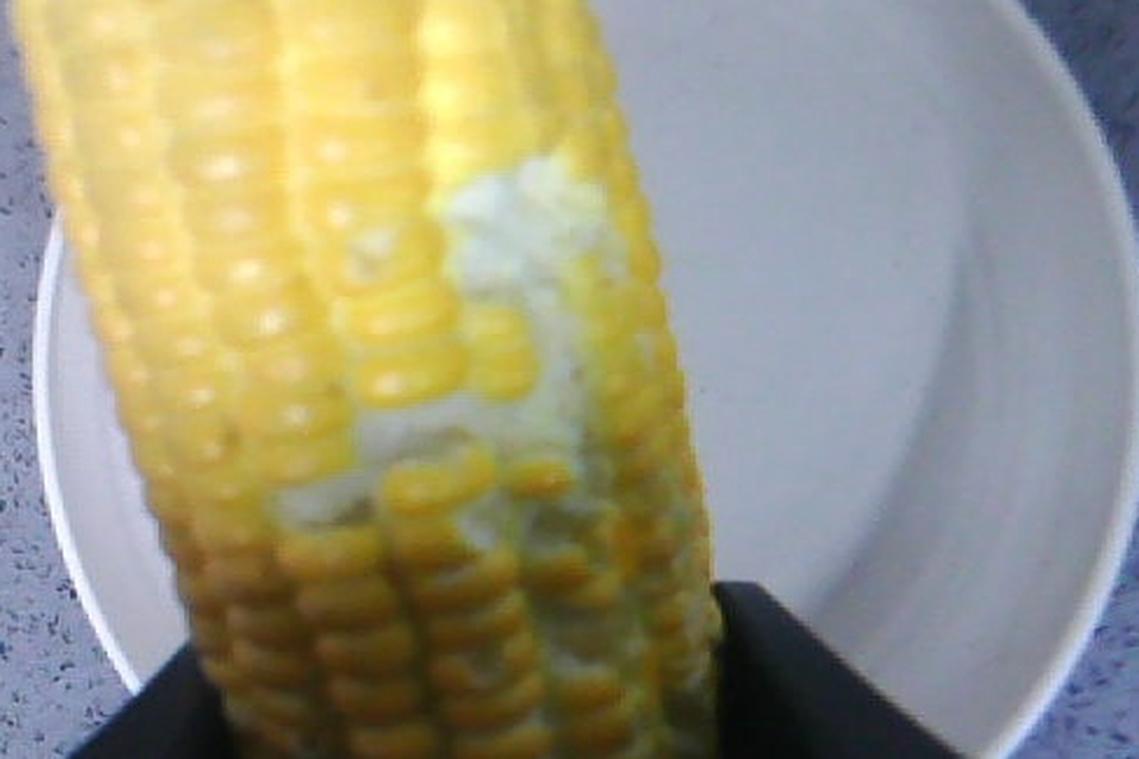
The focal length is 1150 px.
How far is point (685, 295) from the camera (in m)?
0.217
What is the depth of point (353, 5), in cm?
7.3
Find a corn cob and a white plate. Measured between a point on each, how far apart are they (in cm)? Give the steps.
Corn cob: pixel (344, 180), depth: about 7.5 cm
White plate: pixel (899, 234), depth: about 20.2 cm
Difference in the image plane: about 8.3 cm
Depth difference = 20.2 - 7.5 = 12.7 cm
Distance = sqrt(difference in the image plane^2 + depth difference^2) = sqrt(8.3^2 + 12.7^2) = 15.2 cm
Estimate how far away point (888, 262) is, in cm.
20.3
